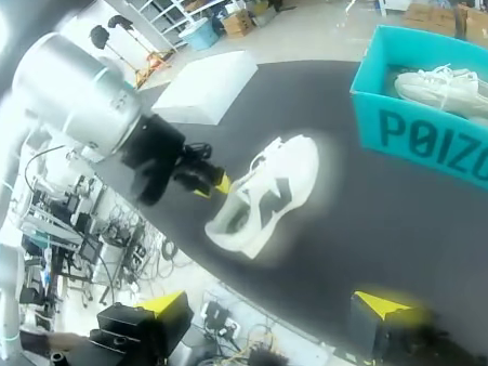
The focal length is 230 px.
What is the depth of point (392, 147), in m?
0.398
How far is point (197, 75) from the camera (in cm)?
71.2
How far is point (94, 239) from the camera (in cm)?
163.2
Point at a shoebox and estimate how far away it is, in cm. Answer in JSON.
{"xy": [454, 157], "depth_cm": 30.2}
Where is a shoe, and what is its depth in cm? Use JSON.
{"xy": [263, 194], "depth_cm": 42.0}
